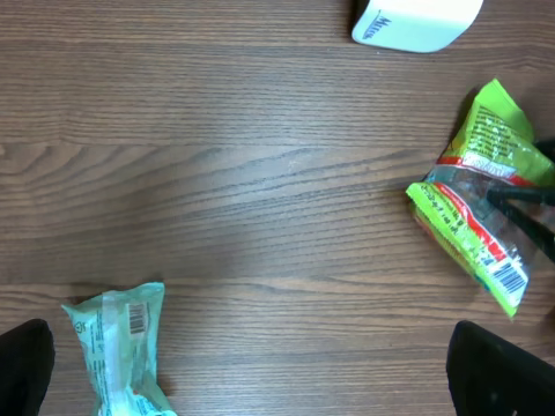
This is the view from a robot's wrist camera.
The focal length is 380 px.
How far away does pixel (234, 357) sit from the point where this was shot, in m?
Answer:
0.348
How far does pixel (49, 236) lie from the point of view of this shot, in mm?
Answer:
314
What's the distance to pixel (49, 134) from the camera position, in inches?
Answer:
12.2
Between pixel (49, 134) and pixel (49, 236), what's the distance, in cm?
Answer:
8.9
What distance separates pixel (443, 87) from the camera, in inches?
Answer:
14.6
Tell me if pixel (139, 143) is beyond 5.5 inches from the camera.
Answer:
Yes
